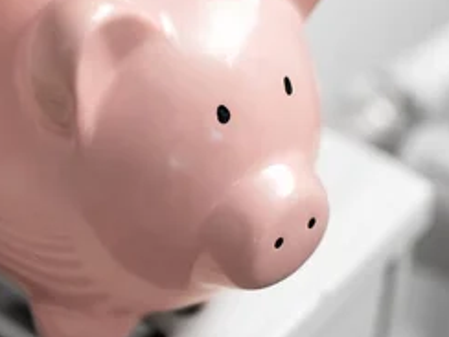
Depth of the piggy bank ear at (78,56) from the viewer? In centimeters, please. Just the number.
36.3
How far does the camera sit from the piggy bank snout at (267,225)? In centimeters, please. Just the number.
37.8
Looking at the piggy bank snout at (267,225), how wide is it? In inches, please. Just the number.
1.1
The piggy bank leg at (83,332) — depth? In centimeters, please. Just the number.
41.5
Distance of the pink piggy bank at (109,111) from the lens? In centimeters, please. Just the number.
37.4
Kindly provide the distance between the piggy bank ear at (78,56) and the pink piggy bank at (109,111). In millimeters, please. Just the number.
17
